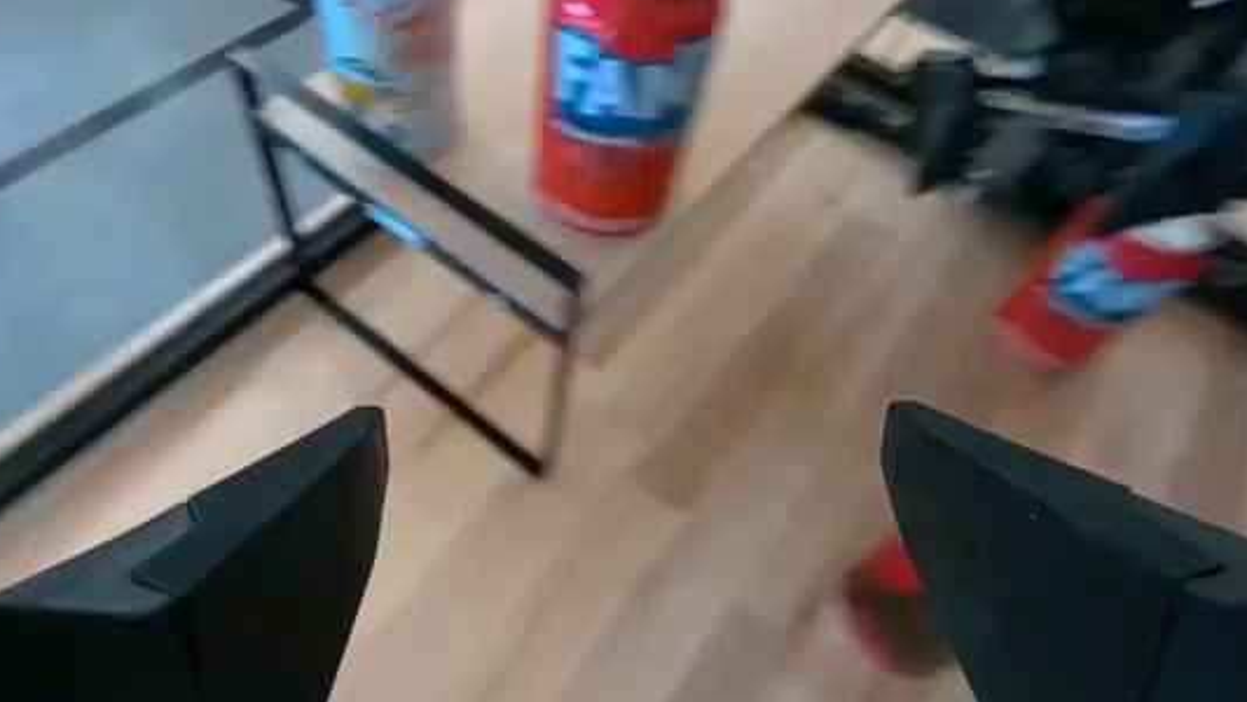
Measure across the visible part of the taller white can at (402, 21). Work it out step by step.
Actual span: about 5.2 cm
Edges: (320, 22), (451, 21)
Span in the image = sqrt((451 - 320)^2 + (22 - 21)^2) = 131 px
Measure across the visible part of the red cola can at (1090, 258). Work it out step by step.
Actual span: about 6.7 cm
Edges: (1066, 225), (1135, 320)
Span in the image = sqrt((1135 - 1066)^2 + (320 - 225)^2) = 117 px
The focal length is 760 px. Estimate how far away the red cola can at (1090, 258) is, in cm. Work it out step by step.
Distance = focal length * actual span / span in the image = 760 * 6.7 / 117 = 43.5 cm
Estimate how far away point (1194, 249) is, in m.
0.409
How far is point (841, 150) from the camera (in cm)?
61.9
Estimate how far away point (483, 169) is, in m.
0.359
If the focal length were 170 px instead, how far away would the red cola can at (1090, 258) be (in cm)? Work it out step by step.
Distance = focal length * actual span / span in the image = 170 * 6.7 / 117 = 9.7 cm
